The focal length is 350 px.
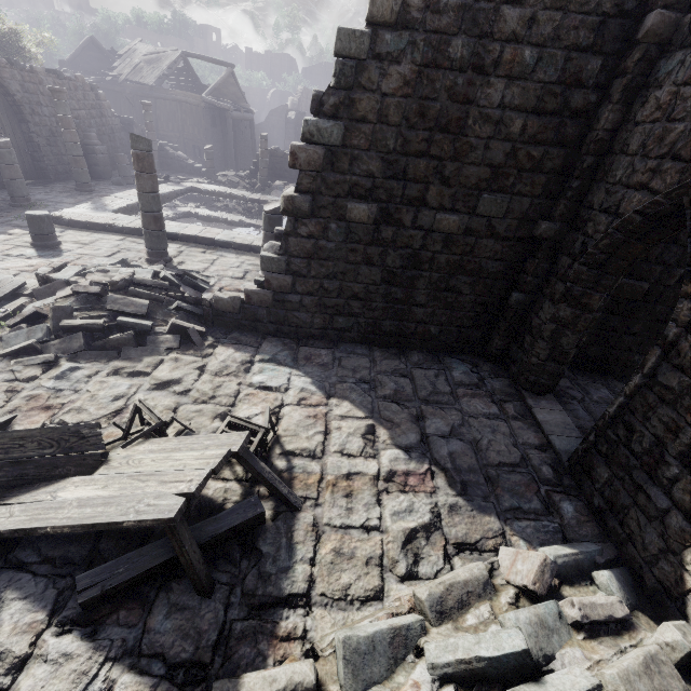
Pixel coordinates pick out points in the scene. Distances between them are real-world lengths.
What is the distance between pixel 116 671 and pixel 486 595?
3.68 m

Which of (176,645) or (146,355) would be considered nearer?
(176,645)

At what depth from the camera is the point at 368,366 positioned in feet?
24.8

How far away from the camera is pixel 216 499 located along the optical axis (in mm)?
4574

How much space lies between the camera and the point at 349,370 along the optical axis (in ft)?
24.1

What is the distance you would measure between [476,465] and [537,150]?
5484 mm

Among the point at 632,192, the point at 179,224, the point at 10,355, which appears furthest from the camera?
the point at 179,224

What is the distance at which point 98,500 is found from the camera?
3.64m

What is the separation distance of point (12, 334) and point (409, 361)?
7858 mm

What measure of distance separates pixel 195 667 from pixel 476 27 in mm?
8703

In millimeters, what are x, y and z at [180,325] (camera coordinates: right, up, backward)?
(-3487, 423, -7316)

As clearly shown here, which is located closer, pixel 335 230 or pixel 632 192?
pixel 632 192

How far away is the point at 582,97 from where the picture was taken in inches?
219

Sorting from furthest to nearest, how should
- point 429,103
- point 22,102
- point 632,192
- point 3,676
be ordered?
1. point 22,102
2. point 429,103
3. point 632,192
4. point 3,676

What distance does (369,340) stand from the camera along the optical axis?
27.0 ft

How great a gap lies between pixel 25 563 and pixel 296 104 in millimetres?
48782

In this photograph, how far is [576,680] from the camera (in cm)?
282

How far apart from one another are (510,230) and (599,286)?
75.8 inches

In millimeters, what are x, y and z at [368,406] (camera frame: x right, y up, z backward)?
(436, -1145, -6484)

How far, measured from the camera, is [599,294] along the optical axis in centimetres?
581

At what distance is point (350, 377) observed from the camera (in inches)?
282

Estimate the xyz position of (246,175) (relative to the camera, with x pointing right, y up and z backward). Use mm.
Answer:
(-6568, 11305, -22969)

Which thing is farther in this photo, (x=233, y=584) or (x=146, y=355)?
(x=146, y=355)
